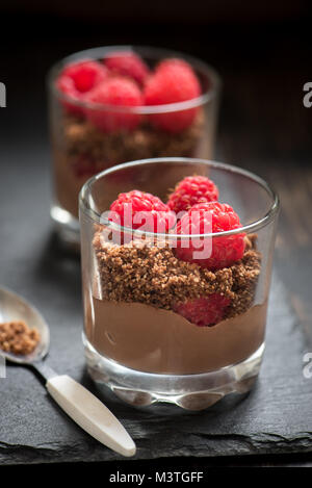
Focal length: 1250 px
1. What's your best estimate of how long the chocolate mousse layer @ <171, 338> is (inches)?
2.6 in.
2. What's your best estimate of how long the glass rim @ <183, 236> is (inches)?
2.9 in.
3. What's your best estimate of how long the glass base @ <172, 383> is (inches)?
2.4 in.
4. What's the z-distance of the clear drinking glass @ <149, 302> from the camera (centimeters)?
45.2 cm.
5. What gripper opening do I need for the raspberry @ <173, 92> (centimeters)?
2.7 cm.
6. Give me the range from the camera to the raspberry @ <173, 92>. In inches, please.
23.3 in.
